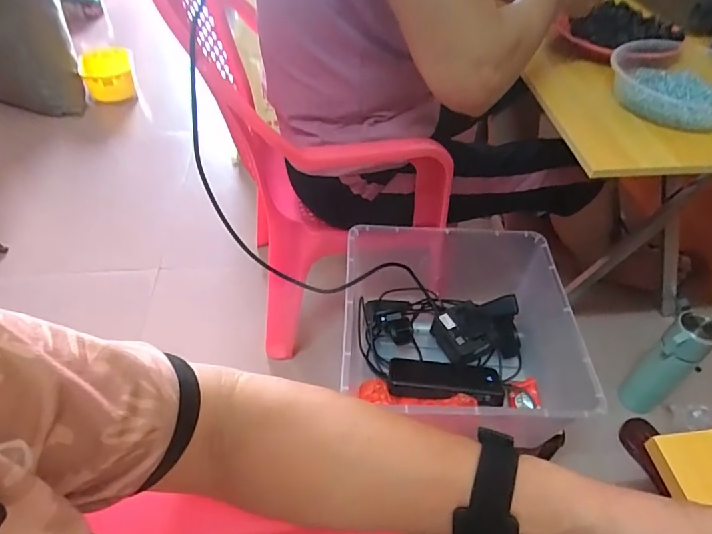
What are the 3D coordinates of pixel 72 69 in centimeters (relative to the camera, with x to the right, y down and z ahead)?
(-88.0, -61.5, 148.1)

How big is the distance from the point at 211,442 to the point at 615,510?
224 millimetres

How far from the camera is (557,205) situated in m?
0.824

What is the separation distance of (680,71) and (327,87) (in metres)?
0.532

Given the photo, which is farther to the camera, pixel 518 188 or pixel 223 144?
pixel 223 144

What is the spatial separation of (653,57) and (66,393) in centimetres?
83.2

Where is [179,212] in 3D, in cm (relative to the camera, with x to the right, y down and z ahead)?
(-53.8, -16.9, 145.8)

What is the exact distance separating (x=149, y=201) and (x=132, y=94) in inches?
13.66

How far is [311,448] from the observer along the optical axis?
0.920ft

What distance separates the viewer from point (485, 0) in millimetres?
620

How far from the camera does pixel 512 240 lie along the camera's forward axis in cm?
77.0

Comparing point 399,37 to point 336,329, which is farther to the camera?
point 336,329

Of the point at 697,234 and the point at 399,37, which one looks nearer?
the point at 399,37

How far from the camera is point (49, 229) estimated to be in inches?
68.36

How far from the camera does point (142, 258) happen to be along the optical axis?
159.9 cm

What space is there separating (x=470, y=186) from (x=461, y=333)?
0.759 feet

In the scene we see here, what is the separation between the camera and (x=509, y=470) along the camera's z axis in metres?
0.271

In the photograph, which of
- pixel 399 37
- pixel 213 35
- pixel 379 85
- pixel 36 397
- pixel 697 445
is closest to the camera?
pixel 36 397

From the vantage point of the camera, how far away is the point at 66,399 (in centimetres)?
22.4

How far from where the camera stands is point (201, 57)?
509 mm

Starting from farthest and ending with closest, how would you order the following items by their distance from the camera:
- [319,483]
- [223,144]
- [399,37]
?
1. [223,144]
2. [399,37]
3. [319,483]

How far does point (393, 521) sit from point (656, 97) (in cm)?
61.3

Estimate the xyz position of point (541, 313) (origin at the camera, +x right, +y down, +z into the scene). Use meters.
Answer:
(0.293, 0.072, 0.733)
